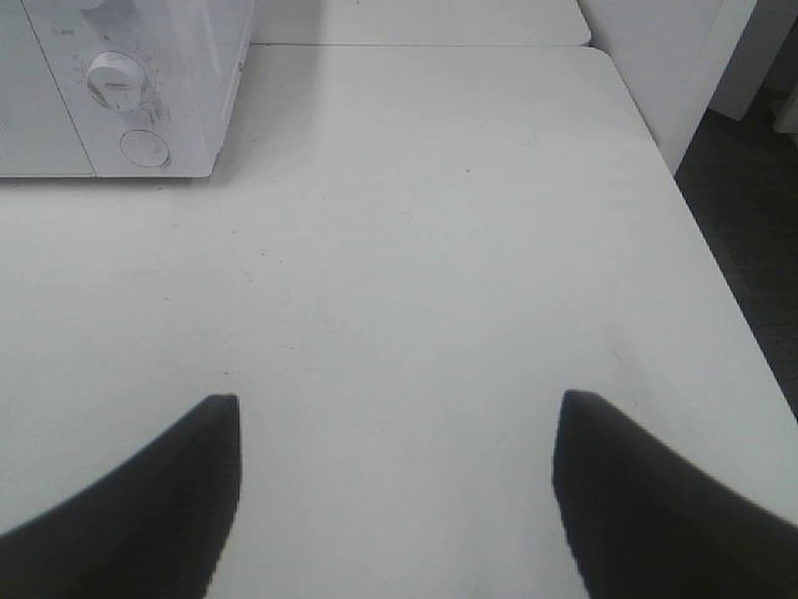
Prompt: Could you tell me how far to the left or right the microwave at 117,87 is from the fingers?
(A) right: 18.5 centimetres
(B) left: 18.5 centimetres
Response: B

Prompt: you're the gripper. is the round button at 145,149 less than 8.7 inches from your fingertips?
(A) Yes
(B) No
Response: B

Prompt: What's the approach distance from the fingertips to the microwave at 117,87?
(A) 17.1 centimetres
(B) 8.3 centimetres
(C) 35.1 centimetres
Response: C

